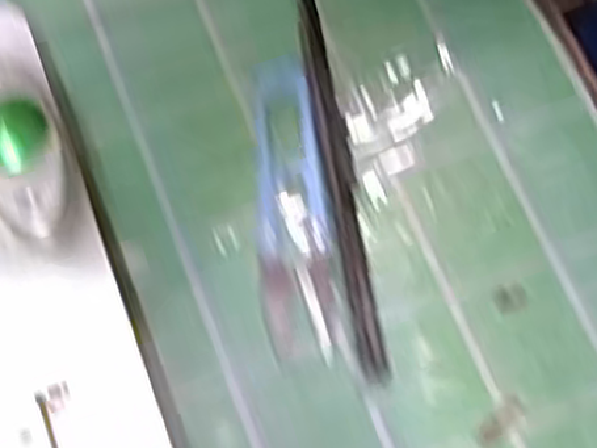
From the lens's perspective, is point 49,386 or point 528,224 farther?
point 528,224

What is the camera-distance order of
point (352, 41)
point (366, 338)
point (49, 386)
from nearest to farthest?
point (49, 386), point (366, 338), point (352, 41)

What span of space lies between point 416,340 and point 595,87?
121 mm

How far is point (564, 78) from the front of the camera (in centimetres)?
36.2

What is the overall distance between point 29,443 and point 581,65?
0.23 m

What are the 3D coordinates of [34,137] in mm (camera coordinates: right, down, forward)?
(-78, -25, 289)

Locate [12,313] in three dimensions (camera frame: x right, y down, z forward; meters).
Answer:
(-0.088, 0.028, 0.301)

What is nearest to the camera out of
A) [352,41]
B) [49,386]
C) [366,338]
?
[49,386]

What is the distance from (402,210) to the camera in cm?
33.6

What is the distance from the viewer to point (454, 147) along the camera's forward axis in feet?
1.14

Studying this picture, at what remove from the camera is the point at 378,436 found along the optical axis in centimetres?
30.7

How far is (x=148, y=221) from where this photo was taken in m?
0.34

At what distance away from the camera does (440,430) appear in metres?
0.31

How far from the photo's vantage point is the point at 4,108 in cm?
29.1

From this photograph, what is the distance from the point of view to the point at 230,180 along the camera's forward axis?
13.49 inches

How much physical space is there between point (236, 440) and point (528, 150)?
0.469ft

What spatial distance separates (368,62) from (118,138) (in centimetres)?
9.3

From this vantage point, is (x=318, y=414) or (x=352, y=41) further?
(x=352, y=41)

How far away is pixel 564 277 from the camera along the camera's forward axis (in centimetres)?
33.0

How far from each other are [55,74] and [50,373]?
117 millimetres

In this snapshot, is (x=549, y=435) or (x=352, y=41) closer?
(x=549, y=435)

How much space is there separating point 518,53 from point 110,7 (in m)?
0.15

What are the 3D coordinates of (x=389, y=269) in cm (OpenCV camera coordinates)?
(3.0, 1.5, 32.9)
